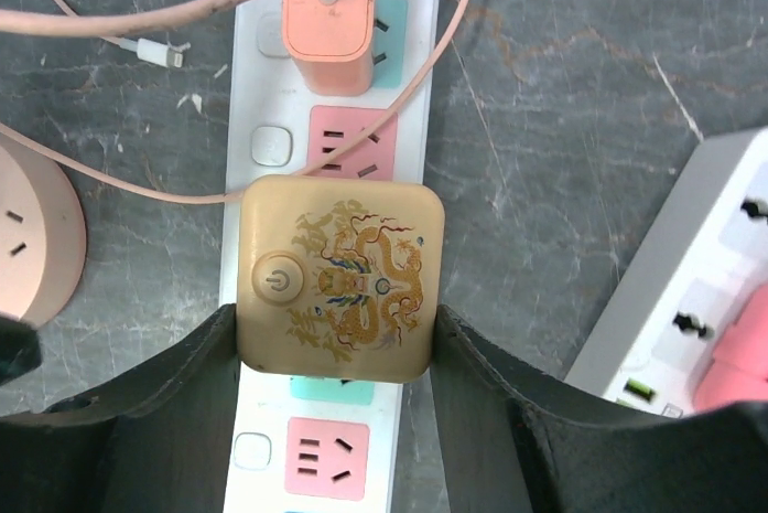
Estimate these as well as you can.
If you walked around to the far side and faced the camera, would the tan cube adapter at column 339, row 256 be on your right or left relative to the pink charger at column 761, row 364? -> right
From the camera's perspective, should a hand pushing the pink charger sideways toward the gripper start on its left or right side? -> right
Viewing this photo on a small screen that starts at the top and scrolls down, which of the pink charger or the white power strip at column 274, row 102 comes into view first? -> the white power strip
